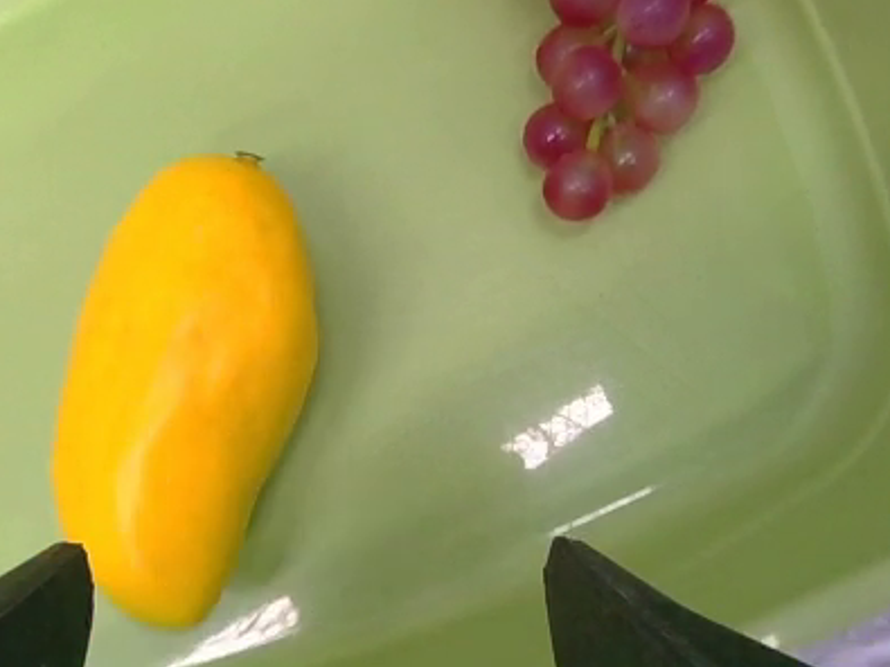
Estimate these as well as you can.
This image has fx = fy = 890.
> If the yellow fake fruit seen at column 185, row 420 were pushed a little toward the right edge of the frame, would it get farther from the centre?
No.
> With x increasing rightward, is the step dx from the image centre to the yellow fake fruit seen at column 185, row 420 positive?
No.
